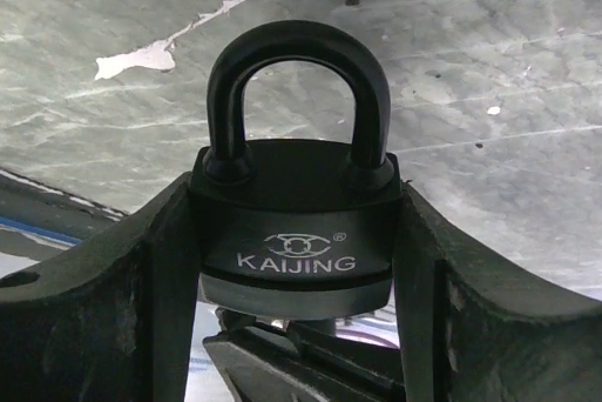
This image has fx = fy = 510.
Operator: To grasp the black padlock seen at <295, 199>, what opening width is needed?
[1] 8.5 cm
[2] 5.4 cm
[3] 13.3 cm
Robot: 2
Operator: Guess how far the black padlock seen at <295, 199> is from the lens.
[1] 2.9 cm
[2] 6.0 cm
[3] 12.5 cm
[4] 25.9 cm
Robot: 3
